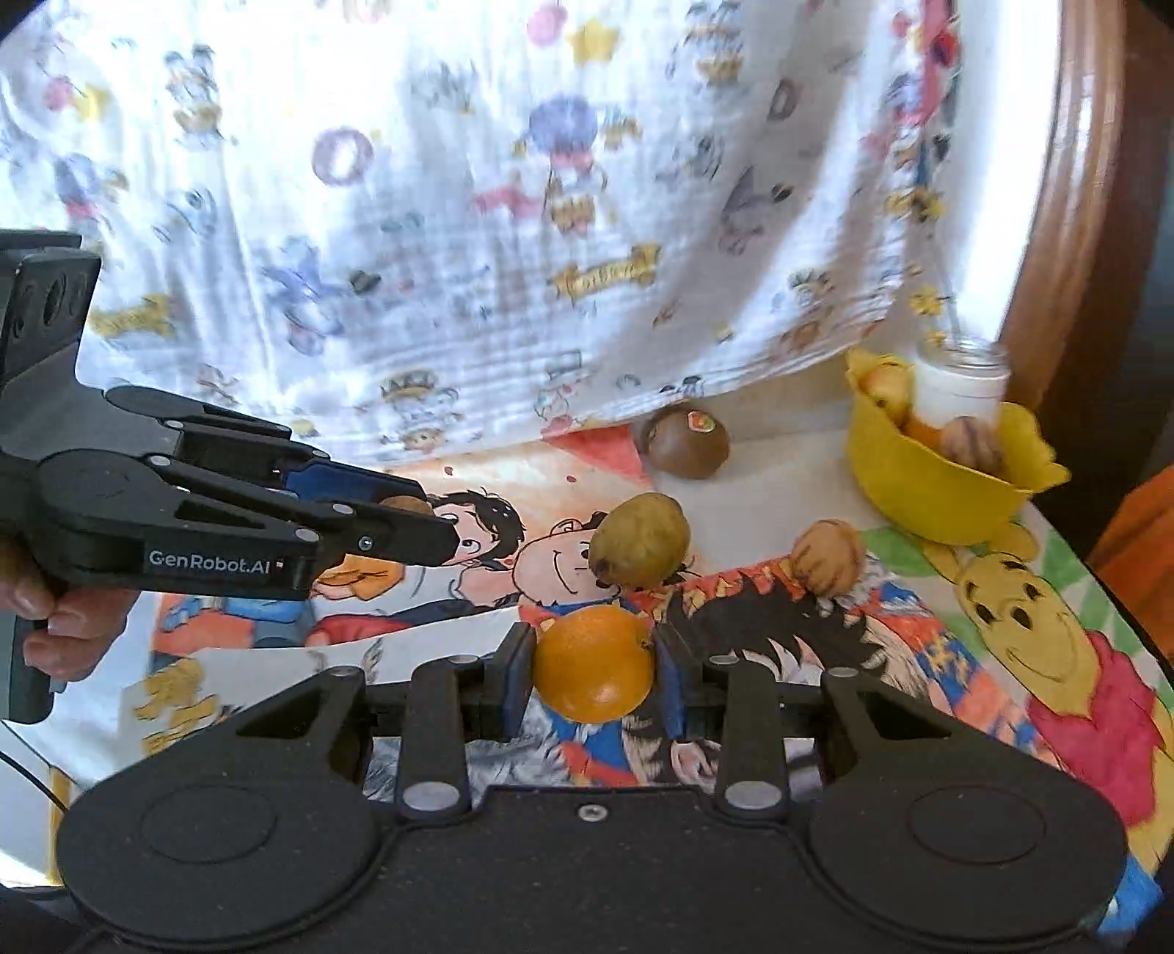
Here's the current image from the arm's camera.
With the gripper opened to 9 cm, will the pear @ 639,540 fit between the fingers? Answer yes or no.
Yes
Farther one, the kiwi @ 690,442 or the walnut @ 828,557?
The kiwi
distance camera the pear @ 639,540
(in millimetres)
320 mm
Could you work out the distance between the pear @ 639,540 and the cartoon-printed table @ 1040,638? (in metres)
0.343 m
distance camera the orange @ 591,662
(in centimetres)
12.4 cm
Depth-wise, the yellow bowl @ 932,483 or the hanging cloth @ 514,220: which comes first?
The hanging cloth
